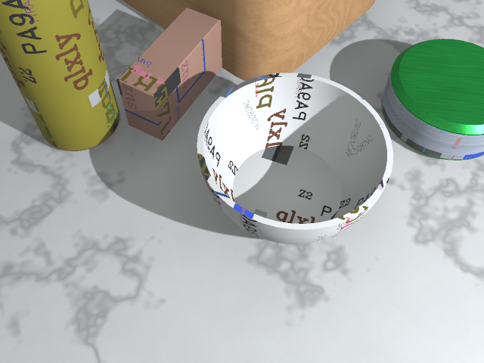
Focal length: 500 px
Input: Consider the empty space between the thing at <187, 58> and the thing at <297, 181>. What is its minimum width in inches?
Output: 1.5
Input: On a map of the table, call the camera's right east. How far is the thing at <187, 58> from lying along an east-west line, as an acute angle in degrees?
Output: 61
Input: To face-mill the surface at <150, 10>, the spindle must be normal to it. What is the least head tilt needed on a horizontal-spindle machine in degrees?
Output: 0
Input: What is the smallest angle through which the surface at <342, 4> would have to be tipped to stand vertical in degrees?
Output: 0
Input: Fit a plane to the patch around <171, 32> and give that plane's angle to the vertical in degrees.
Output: 90
